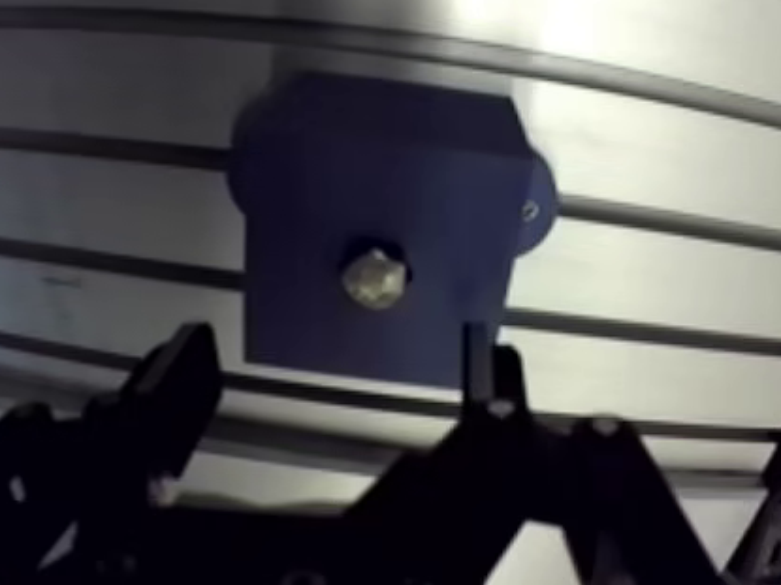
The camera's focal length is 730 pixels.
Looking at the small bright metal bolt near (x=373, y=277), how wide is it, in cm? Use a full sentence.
The width of the small bright metal bolt near (x=373, y=277) is 1.6 cm.
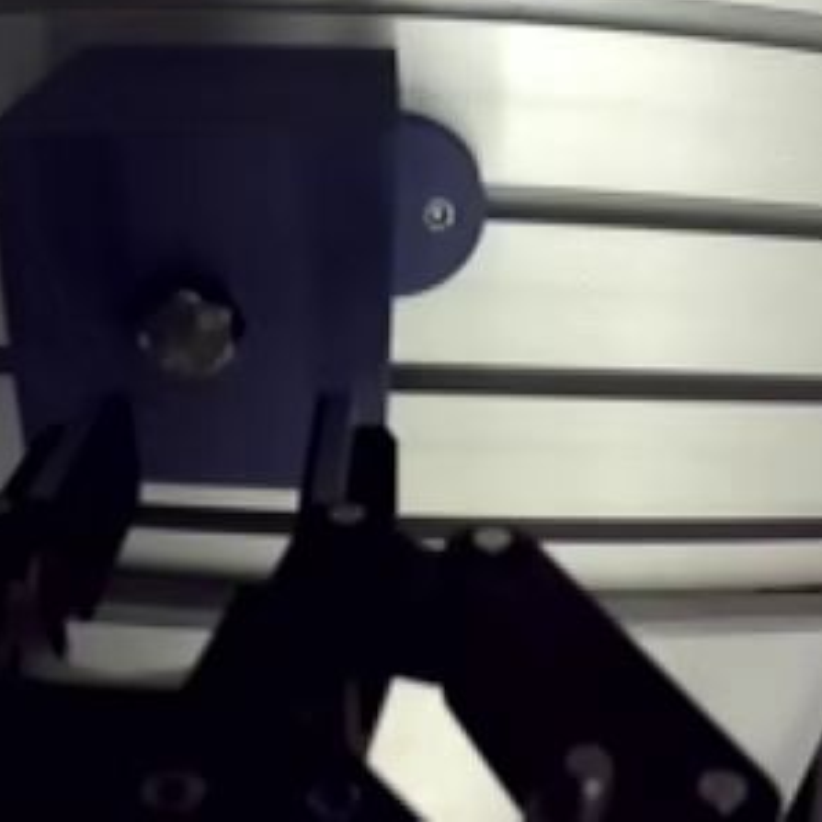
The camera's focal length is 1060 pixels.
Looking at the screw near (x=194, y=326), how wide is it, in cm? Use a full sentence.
The width of the screw near (x=194, y=326) is 1.6 cm.
